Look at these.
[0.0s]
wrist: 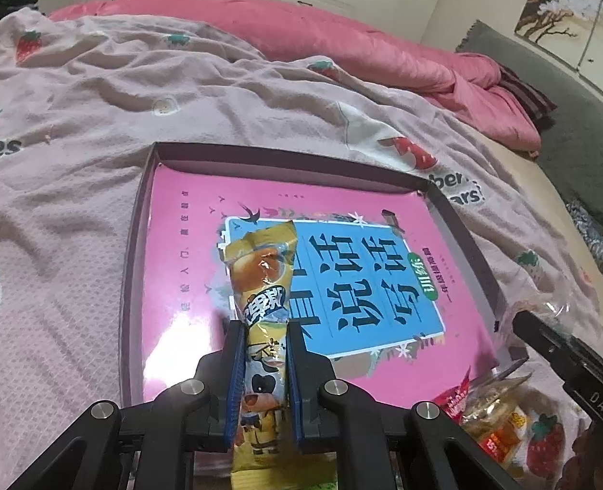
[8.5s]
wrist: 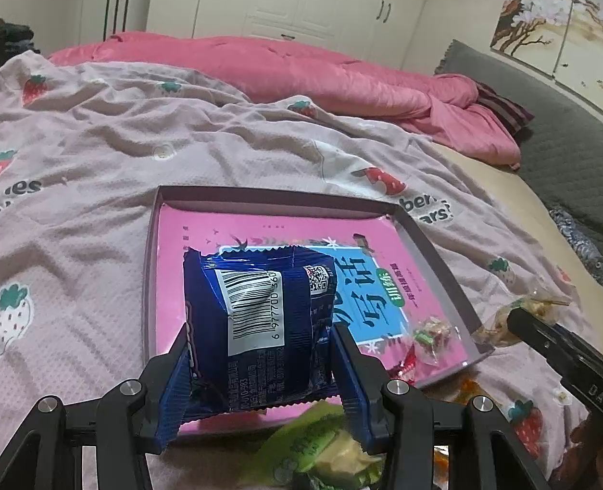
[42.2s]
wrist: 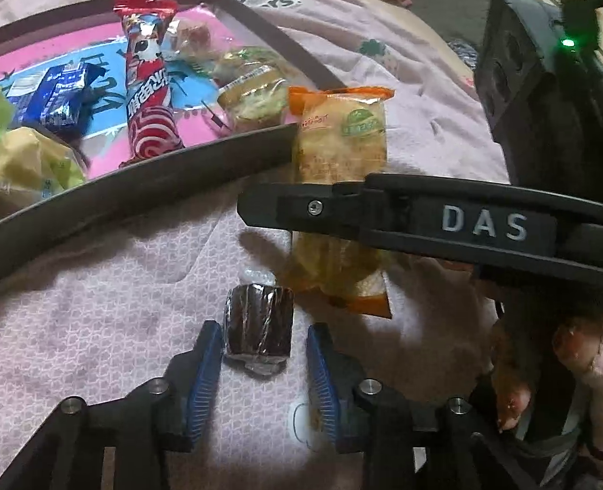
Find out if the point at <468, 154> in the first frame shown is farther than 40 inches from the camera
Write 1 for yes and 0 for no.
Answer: 0
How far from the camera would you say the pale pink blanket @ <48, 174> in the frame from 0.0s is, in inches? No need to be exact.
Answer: 7 inches
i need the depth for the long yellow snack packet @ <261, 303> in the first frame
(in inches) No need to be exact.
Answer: 4 inches
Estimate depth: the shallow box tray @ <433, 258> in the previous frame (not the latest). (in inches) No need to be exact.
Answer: 13 inches
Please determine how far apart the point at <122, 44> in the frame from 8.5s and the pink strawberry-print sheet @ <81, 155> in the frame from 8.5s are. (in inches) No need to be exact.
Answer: 24 inches
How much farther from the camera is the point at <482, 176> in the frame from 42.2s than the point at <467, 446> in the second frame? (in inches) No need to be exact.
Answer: 9 inches
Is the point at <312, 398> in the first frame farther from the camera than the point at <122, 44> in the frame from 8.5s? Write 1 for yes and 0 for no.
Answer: 0
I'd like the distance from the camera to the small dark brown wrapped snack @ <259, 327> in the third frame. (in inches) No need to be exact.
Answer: 4 inches
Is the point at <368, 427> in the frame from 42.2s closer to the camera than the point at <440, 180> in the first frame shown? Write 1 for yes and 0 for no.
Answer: 1
